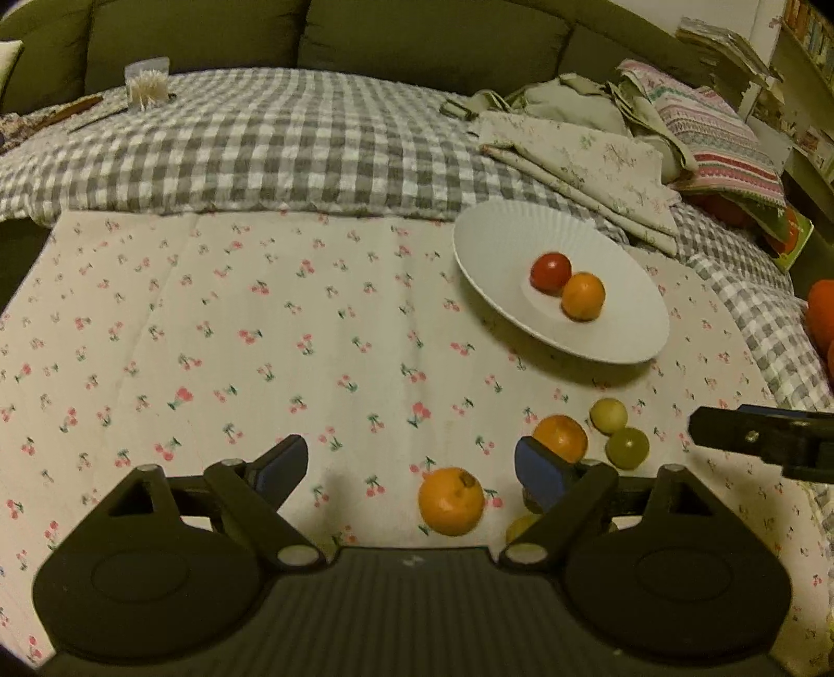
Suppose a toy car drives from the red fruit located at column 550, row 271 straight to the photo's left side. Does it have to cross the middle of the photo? yes
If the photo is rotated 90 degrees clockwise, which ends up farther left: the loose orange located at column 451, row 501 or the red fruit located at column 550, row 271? the loose orange
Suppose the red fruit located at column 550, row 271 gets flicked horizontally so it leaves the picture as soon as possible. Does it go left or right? right
